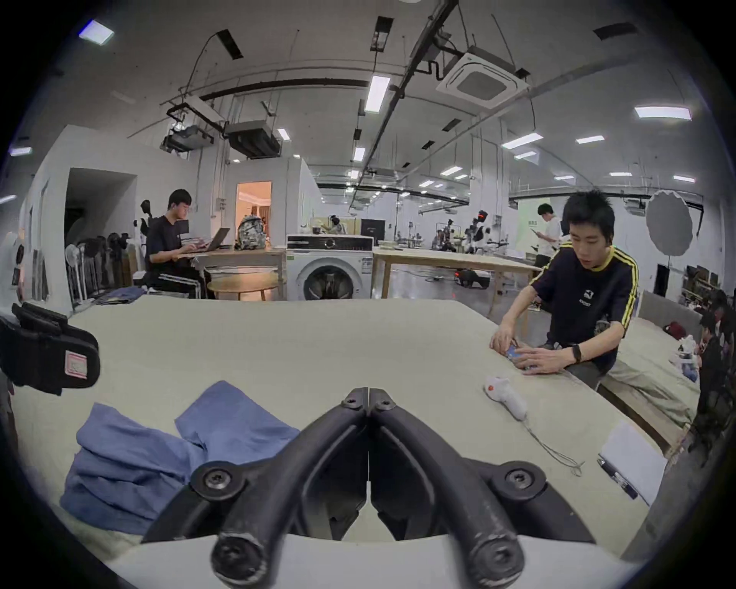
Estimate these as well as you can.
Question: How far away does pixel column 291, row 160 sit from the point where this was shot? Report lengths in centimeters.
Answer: 529.8 cm

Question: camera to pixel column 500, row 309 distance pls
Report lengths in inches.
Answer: 112.3 in

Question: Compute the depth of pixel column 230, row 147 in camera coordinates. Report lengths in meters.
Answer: 4.720 m

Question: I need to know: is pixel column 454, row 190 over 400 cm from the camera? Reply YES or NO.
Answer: YES

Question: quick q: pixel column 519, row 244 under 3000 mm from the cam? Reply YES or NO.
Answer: NO

